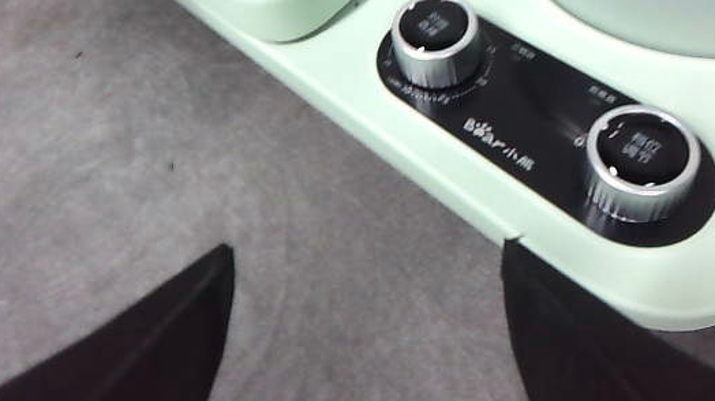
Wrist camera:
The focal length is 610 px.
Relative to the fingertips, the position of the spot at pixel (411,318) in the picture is lower.
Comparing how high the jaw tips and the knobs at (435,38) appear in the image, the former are lower.
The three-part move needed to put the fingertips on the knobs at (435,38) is 0.026m to the right, 0.016m up and 0.118m forward.
